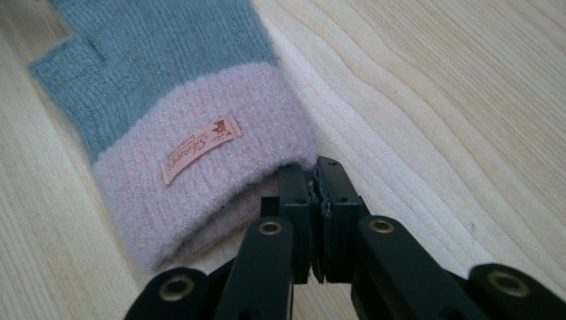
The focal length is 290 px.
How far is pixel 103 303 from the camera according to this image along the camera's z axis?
0.122 metres

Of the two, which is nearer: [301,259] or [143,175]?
[301,259]

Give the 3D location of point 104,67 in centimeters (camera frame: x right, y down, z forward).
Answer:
(-8.9, -4.6, 14.4)

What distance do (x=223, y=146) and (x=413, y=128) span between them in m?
0.097

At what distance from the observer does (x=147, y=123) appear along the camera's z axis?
130 mm

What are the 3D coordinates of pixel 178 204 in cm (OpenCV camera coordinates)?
(-4.0, 1.7, 11.1)

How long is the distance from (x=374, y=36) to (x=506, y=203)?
11.0cm

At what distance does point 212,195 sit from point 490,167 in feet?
0.441

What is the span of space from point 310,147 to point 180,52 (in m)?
0.091

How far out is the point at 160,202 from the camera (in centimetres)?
11.4

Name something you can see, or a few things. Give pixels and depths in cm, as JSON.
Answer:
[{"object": "fuzzy pink cuff", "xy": [202, 175], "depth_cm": 11.1}, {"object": "small orange label", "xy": [202, 148], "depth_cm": 11.5}]

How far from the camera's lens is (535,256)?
13.2 centimetres

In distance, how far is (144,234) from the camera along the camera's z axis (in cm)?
9.9

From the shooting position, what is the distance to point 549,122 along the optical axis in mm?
151

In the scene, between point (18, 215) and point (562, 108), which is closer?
point (18, 215)

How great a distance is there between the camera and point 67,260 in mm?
127

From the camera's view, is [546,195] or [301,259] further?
[546,195]

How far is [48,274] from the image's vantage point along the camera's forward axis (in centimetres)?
12.5
